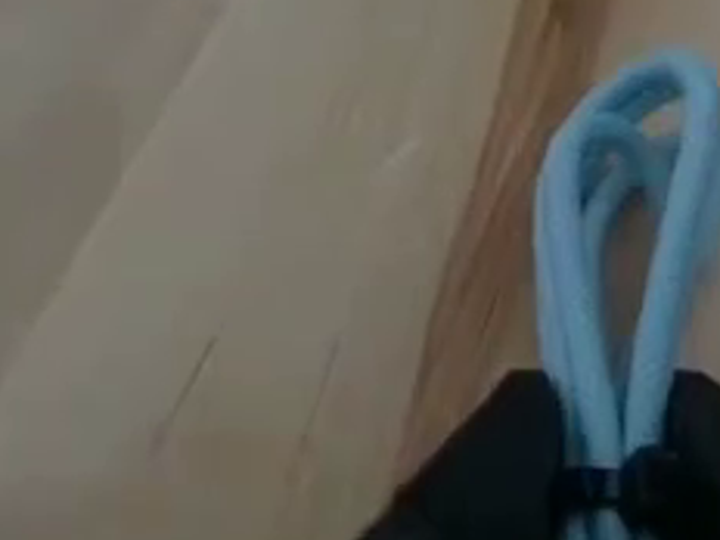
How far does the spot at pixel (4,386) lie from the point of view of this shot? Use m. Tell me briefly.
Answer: Estimated at 0.12 metres.
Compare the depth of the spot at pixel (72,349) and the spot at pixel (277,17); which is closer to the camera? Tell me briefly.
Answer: Closer: the spot at pixel (72,349)
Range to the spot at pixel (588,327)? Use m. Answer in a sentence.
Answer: That's 0.10 metres.
